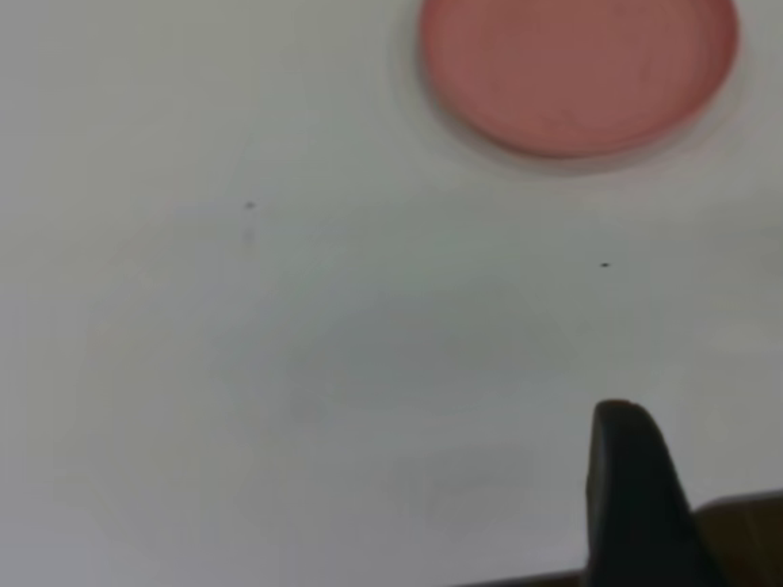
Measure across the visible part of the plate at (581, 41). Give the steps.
Real size ≈ 19.8 cm
Opposite edges: (420, 47), (737, 47)
Size in the image = 737 − 420 = 317 px
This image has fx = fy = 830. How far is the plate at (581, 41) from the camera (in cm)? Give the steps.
Depth = focal length × real size / size in the image = 830 × 19.8 / 317 = 51.8 cm
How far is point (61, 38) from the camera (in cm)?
55.7
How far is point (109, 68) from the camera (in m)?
0.545
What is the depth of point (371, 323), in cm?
45.8
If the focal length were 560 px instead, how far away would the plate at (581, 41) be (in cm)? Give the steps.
Depth = focal length × real size / size in the image = 560 × 19.8 / 317 = 35.0 cm
